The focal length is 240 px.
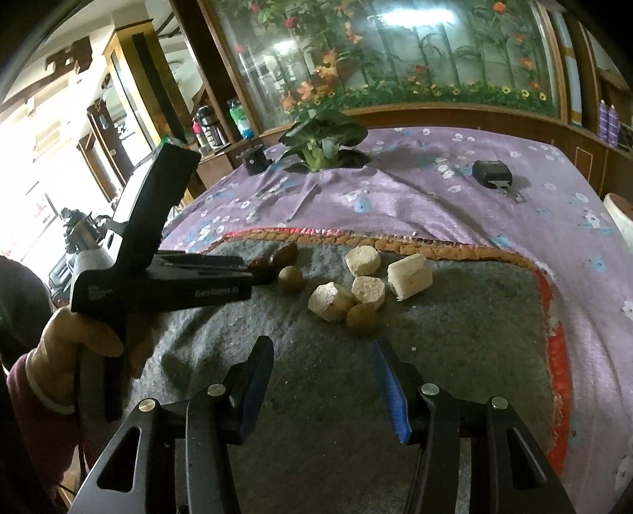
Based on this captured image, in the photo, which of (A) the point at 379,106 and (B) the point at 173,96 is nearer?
(A) the point at 379,106

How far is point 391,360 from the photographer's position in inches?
3.69

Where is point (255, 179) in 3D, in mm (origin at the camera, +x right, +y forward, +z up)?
(-145, 513, 232)

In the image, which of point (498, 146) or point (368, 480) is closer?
point (368, 480)

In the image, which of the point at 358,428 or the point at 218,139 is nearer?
the point at 358,428

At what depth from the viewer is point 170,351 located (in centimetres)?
20.4

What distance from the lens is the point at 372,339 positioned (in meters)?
0.16

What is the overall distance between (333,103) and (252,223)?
1174mm

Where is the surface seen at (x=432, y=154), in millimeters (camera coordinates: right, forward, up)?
(202, 358, 224)

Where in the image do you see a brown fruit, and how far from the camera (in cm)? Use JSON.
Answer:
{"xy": [362, 316], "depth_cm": 15.8}

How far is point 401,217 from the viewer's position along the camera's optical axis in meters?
0.24

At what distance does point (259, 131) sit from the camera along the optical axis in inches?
52.89

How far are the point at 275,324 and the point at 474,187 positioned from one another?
0.962ft

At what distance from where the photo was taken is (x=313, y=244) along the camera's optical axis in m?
0.25

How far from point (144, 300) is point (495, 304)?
225 mm

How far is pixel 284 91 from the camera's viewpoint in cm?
112.5

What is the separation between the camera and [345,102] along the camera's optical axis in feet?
3.47

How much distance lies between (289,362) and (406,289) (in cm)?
9.7
